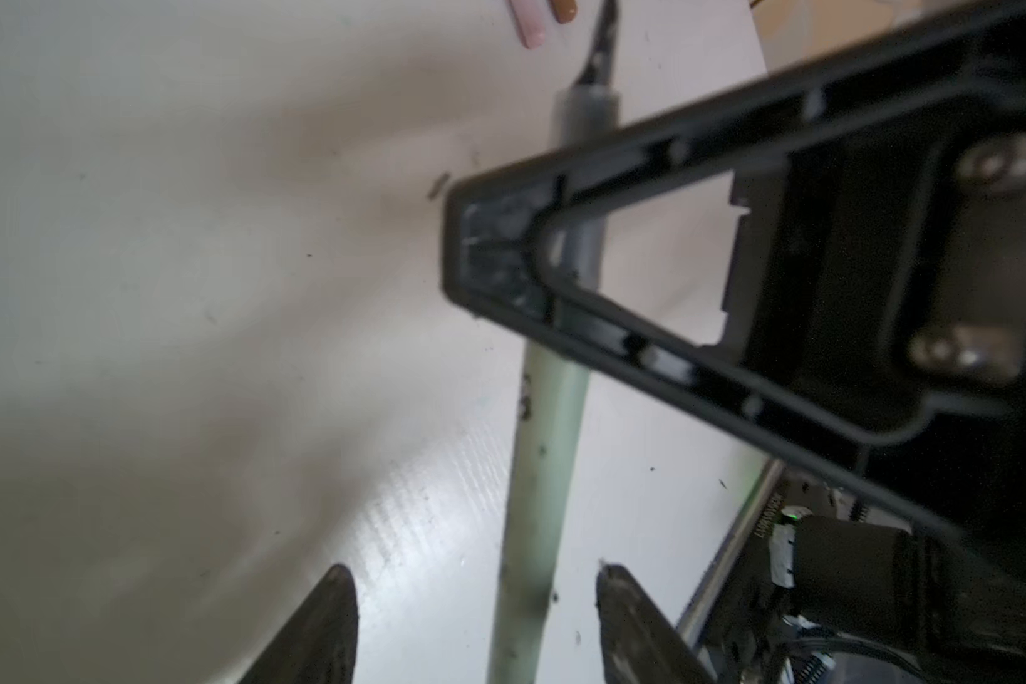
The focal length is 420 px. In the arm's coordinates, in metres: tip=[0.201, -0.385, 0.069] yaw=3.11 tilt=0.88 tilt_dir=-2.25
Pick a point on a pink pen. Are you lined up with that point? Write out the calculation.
Pink pen: at (520, 3)
Going straight down, the gripper lands at: (477, 593)
Error right in the image ≈ 0.055 m
Error up in the image ≈ 0.225 m
Image right, in the arm's axes = (cos(yaw), sin(yaw)) = (cos(3.11), sin(3.11)) = (-1.000, 0.032)
Image up, in the arm's axes = (-sin(yaw), cos(yaw)) = (-0.032, -1.000)
Move = error right × image right + error up × image up = 0.055 × (-1.000, 0.032) + 0.225 × (-0.032, -1.000) = (-0.062, -0.223) m
Goal = tip + move = (0.201, -0.385) + (-0.062, -0.223) = (0.139, -0.608) m
Distance to move = √((-0.062)² + (-0.223)²) = 0.231 m
Lined up (within 0.02 m)? 0.231 ≥ 0.02, so no
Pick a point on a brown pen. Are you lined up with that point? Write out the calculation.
Brown pen: at (562, 3)
Going straight down, the gripper lands at: (477, 593)
Error right in the image ≈ 0.078 m
Error up in the image ≈ 0.236 m
Image right, in the arm's axes = (cos(yaw), sin(yaw)) = (cos(3.11), sin(3.11)) = (-1.000, 0.032)
Image up, in the arm's axes = (-sin(yaw), cos(yaw)) = (-0.032, -1.000)
Move = error right × image right + error up × image up = 0.078 × (-1.000, 0.032) + 0.236 × (-0.032, -1.000) = (-0.086, -0.234) m
Goal = tip + move = (0.201, -0.385) + (-0.086, -0.234) = (0.115, -0.619) m
Distance to move = √((-0.086)² + (-0.234)²) = 0.249 m
Lined up (within 0.02 m)? 0.249 ≥ 0.02, so no
